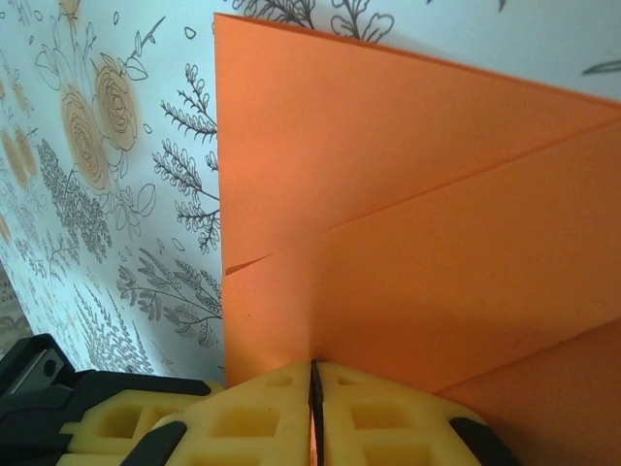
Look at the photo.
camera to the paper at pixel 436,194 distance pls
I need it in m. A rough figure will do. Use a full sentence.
The depth of the paper at pixel 436,194 is 0.06 meters.
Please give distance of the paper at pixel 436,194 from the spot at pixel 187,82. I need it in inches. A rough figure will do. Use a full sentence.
The real-world distance between the paper at pixel 436,194 and the spot at pixel 187,82 is approximately 3 inches.
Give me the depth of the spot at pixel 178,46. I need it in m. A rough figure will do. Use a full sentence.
The distance from the camera to the spot at pixel 178,46 is 0.09 meters.
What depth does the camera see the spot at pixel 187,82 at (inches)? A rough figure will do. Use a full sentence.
In this image, the depth of the spot at pixel 187,82 is roughly 4 inches.
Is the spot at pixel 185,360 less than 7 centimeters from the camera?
nope
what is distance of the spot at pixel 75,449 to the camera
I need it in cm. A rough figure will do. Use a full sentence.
The spot at pixel 75,449 sits 10 centimeters from the camera.
